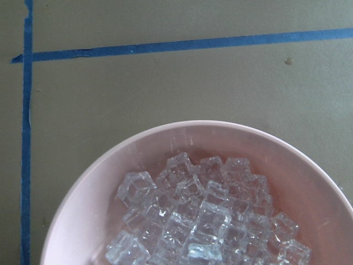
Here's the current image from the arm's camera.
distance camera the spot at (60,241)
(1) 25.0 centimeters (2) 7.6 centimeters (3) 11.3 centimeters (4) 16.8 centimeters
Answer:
4
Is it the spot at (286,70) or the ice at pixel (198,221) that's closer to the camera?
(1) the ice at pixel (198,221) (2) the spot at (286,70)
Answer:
1
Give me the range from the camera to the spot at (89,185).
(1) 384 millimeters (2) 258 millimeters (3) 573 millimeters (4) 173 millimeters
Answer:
4
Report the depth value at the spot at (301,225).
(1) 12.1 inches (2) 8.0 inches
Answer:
2
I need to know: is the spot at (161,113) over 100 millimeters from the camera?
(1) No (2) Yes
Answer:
2
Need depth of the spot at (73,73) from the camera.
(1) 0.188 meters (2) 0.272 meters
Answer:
2
